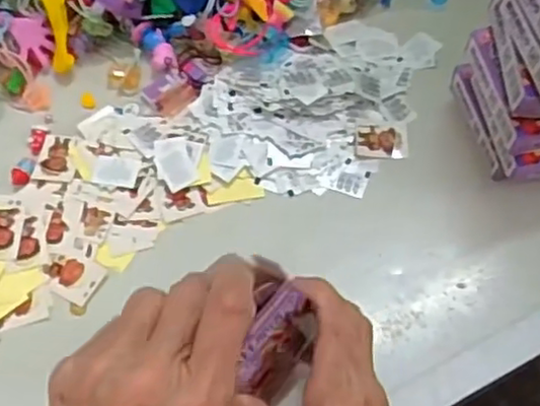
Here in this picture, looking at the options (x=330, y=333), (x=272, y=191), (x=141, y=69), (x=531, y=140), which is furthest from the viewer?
(x=141, y=69)

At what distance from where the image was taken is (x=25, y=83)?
0.533 metres

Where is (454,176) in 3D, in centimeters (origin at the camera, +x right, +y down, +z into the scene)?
(13.6, -2.0, 49.6)

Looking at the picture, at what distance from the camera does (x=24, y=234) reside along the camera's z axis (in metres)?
0.475

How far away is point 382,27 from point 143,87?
0.201 meters

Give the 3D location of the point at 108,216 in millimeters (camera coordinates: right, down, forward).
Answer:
(-115, 10, 483)

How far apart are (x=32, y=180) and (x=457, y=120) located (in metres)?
0.319

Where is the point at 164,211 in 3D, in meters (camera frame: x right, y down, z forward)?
(-0.076, 0.006, 0.487)

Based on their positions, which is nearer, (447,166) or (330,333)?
(330,333)

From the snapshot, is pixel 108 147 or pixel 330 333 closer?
pixel 330 333

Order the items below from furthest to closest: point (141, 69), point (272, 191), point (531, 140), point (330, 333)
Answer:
1. point (141, 69)
2. point (272, 191)
3. point (531, 140)
4. point (330, 333)

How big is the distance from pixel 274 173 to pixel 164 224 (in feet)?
0.289

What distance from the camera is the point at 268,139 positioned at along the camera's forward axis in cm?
50.0

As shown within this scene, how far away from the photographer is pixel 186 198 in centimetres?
49.3

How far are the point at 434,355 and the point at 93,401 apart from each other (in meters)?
0.260

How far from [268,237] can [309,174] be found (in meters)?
0.061

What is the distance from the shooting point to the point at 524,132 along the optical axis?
43.1 cm

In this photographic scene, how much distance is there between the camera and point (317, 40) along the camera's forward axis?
0.535 metres

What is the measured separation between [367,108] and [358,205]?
0.079 meters

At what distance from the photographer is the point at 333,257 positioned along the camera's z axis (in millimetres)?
466

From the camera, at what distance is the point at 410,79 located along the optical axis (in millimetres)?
533

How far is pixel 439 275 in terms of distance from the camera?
1.515ft
